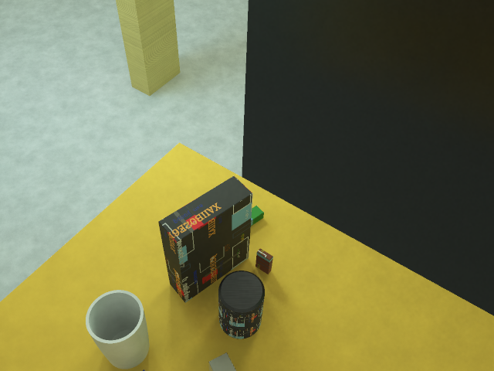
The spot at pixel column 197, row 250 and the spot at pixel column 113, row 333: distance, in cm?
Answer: 21
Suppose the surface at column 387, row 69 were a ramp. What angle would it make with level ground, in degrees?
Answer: 90
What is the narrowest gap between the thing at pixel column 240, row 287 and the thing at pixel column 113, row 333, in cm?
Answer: 12
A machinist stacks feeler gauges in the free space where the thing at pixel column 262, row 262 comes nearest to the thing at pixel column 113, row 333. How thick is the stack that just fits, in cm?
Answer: 23
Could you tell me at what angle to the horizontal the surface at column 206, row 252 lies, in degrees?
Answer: 90
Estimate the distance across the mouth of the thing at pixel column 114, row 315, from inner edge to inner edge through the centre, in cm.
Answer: 8
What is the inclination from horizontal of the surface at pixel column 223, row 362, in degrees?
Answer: 0
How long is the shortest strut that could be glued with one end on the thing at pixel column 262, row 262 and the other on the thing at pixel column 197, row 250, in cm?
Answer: 2
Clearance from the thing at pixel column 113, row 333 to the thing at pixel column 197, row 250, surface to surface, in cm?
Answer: 8
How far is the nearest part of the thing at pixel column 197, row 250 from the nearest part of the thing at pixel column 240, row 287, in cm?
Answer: 5
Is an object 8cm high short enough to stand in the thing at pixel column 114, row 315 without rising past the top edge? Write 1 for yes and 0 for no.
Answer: 1
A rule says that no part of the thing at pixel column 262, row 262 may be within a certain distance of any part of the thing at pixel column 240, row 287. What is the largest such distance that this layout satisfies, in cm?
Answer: 7
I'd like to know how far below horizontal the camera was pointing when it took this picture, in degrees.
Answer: 50
